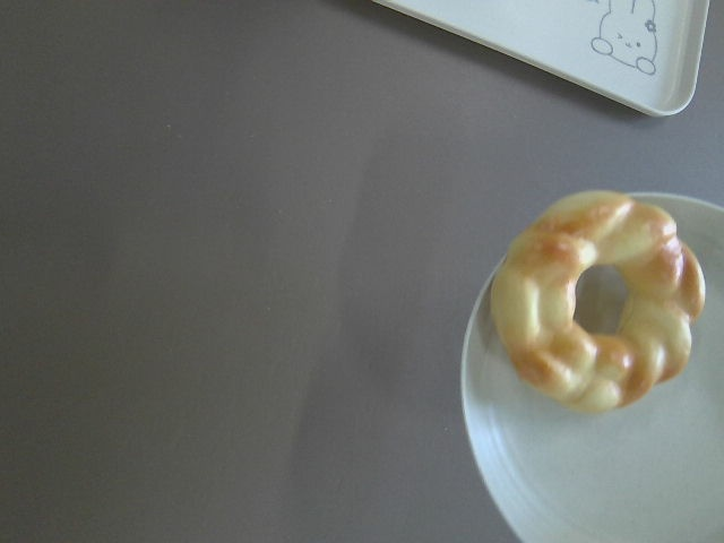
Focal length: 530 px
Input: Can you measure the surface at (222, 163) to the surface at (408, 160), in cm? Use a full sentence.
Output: The segment joining the surface at (222, 163) and the surface at (408, 160) has a length of 11.9 centimeters.
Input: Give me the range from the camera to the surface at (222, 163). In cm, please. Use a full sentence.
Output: The surface at (222, 163) lies at roughly 31.4 centimeters from the camera.
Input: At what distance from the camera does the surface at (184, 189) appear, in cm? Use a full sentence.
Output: Measured from the camera, the surface at (184, 189) is 30.8 centimeters away.
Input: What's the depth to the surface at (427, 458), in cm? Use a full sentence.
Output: The estimated depth of the surface at (427, 458) from the camera is 33.7 centimeters.
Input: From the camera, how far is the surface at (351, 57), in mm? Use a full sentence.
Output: In this image, the depth of the surface at (351, 57) is roughly 340 millimeters.
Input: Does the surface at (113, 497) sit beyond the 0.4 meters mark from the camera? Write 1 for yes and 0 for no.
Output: 0
